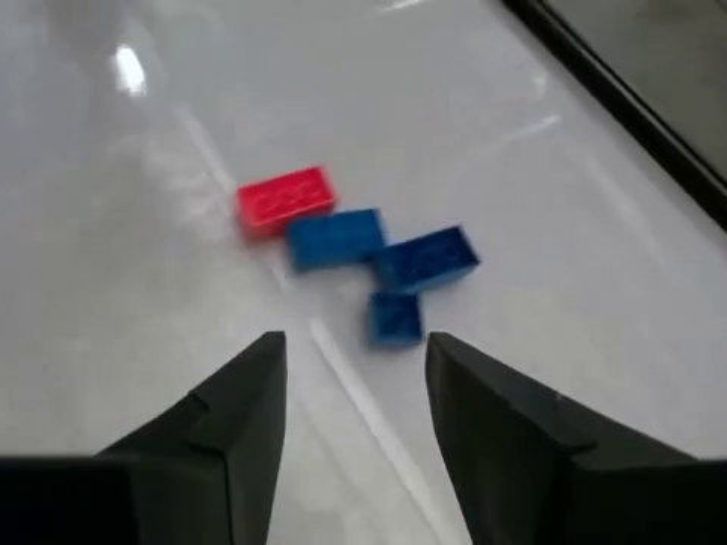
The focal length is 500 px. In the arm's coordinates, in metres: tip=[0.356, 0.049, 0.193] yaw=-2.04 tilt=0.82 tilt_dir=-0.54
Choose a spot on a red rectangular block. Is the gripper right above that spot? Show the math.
Red rectangular block: at (287, 200)
Going straight down, the gripper lands at: (302, 459)
Gap right in the image: about -0.013 m
Gap up in the image: about 0.163 m
Image right, in the arm's axes = (cos(yaw), sin(yaw)) = (cos(-2.04), sin(-2.04)) = (-0.452, -0.892)
Image up, in the arm's axes = (-sin(yaw), cos(yaw)) = (0.892, -0.452)
Move = gap right * image right + gap up * image up = -0.013 * (-0.452, -0.892) + 0.163 * (0.892, -0.452) = (0.151, -0.062) m
Target = tip + move = (0.356, 0.049) + (0.151, -0.062) = (0.507, -0.013) m
Distance to move = sqrt(0.151^2 + (-0.062)^2) = 0.163 m
Lined up (within 0.02 m)? 0.163 >= 0.02, so no
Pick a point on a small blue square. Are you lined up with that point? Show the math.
Small blue square: at (396, 320)
Going straight down, the gripper lands at: (302, 459)
Gap right in the image: about 0.055 m
Gap up in the image: about 0.079 m
Image right, in the arm's axes = (cos(yaw), sin(yaw)) = (cos(-2.04), sin(-2.04)) = (-0.452, -0.892)
Image up, in the arm's axes = (-sin(yaw), cos(yaw)) = (0.892, -0.452)
Move = gap right * image right + gap up * image up = 0.055 * (-0.452, -0.892) + 0.079 * (0.892, -0.452) = (0.046, -0.085) m
Target = tip + move = (0.356, 0.049) + (0.046, -0.085) = (0.402, -0.036) m
Distance to move = sqrt(0.046^2 + (-0.085)^2) = 0.097 m
Lined up (within 0.02 m)? 0.097 >= 0.02, so no
